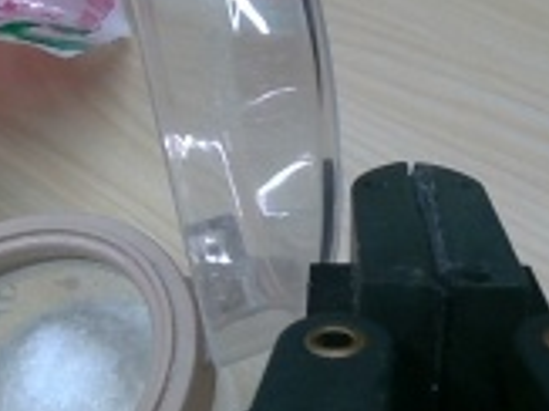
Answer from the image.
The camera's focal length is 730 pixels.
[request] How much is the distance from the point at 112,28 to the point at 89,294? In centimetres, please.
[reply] Approx. 20.8 cm
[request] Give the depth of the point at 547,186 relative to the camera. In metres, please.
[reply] Approx. 0.273 m
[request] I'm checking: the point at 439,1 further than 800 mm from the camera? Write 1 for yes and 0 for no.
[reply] 0
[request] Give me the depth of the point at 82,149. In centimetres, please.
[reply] Approx. 32.5 cm
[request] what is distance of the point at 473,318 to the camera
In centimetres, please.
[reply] Approx. 7.9 cm
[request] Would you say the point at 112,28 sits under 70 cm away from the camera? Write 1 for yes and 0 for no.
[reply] 1
